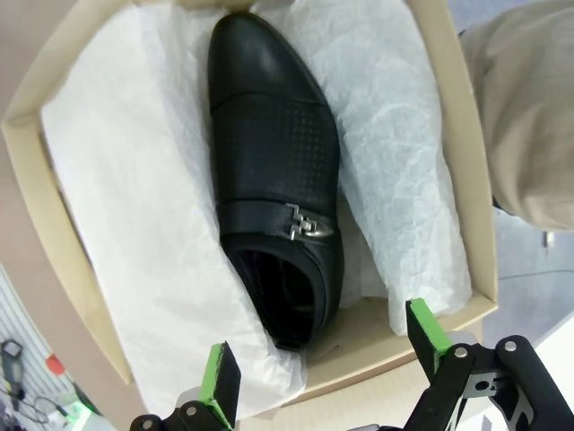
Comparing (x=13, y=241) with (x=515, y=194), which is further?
(x=515, y=194)

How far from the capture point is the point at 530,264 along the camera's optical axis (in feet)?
4.70

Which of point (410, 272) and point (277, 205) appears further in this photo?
point (410, 272)

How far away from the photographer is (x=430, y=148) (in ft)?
0.76

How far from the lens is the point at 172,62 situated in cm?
17.8

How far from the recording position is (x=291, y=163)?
216 mm

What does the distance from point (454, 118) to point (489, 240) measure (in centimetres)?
10.4

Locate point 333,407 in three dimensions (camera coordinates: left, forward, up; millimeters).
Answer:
(-55, 362, -234)

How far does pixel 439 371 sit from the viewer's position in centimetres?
8.3

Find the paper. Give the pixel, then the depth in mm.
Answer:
(135, 225), 241 mm

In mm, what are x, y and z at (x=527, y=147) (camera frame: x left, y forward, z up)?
(-296, 322, 91)

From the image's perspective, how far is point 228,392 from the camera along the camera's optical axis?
3.96 inches

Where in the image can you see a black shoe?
[273,180]

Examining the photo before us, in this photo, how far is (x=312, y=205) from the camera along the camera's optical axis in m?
0.22

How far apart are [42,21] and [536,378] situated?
15.98 inches

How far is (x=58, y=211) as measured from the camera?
0.950 ft

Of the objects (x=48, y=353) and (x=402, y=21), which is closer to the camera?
(x=402, y=21)

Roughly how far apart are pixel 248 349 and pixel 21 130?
12.34 inches

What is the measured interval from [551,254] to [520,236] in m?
0.35
